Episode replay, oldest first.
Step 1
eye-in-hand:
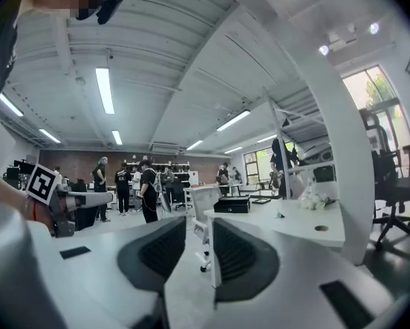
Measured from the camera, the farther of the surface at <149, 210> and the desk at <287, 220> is the surface at <149, 210>.
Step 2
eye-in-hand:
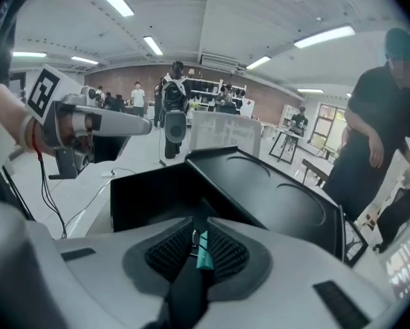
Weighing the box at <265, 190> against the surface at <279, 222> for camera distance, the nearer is the surface at <279, 222>.
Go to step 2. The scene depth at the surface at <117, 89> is 11.7 ft.
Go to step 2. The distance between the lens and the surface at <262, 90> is 13.4 ft.
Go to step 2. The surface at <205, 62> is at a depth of 10.6 ft.
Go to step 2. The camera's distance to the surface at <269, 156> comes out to 9.6 ft.
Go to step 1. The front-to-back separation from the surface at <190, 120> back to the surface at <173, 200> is 1.9 ft.
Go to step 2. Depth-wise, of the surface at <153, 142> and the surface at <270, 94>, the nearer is the surface at <153, 142>.
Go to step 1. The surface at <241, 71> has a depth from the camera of 5.8 ft.
